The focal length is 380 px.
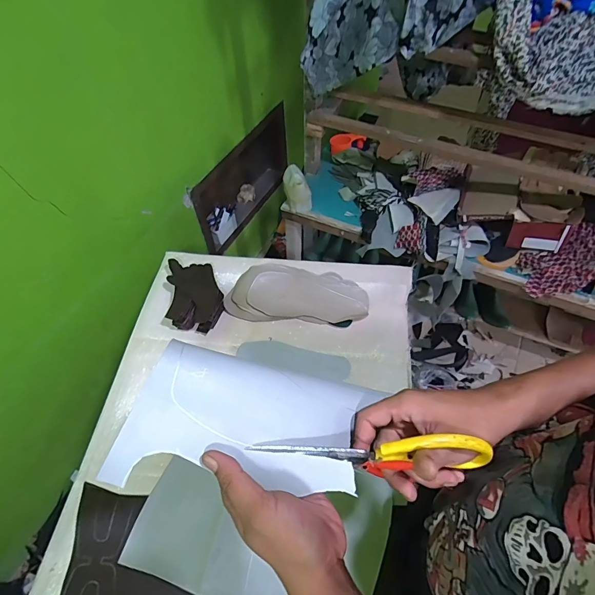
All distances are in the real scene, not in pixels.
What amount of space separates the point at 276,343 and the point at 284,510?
534 millimetres

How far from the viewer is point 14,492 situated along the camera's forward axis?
1062 millimetres

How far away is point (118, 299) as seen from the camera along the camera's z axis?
1.073 meters

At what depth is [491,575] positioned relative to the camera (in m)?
0.288

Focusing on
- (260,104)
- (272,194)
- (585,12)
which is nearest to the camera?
(585,12)

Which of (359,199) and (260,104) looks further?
(260,104)

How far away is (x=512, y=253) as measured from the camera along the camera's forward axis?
3.437 ft

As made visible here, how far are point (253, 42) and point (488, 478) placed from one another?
1.380 m

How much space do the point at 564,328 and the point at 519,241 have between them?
19.27 inches

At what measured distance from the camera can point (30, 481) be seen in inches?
43.16

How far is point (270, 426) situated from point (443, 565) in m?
0.200

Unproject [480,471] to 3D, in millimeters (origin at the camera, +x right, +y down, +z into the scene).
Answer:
(169, 161, 351)

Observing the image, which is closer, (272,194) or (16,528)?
(16,528)

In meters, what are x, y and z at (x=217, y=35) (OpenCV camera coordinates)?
(-0.234, -0.766, 1.110)

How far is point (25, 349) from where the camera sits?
89.9 centimetres

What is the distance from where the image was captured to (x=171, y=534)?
1.991ft

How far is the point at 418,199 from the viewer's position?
3.596 ft

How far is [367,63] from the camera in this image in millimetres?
858

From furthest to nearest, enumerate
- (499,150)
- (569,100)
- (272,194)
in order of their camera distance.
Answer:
(272,194) > (499,150) > (569,100)

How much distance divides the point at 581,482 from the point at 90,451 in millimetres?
754

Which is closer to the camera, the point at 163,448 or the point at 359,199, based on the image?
the point at 163,448

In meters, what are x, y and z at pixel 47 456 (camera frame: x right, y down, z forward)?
(-0.734, 0.466, 1.115)

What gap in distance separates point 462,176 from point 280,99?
0.798m
